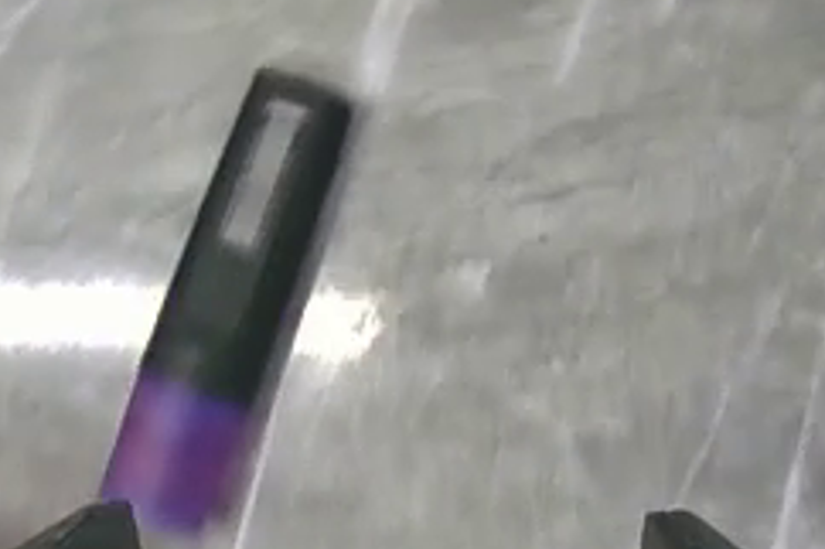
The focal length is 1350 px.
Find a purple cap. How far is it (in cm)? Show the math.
Pixel: (178, 448)
Edges: (155, 528), (201, 392)
Size in pixels = √((201 - 155)² + (528 - 392)²) = 144 px
Physical size ≈ 3.3 cm
Depth = focal length × physical size / size in pixels = 1350 × 3.3 / 144 = 30.9 cm
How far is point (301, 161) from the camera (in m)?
0.30
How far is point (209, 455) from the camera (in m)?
0.30
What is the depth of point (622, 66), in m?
0.29
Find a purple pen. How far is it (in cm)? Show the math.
Pixel: (247, 264)
Edges: (154, 527), (311, 84)
Size in pixels = √((311 - 154)² + (527 - 84)²) = 470 px
Physical size ≈ 10.5 cm
Depth = focal length × physical size / size in pixels = 1350 × 10.5 / 470 = 30.2 cm
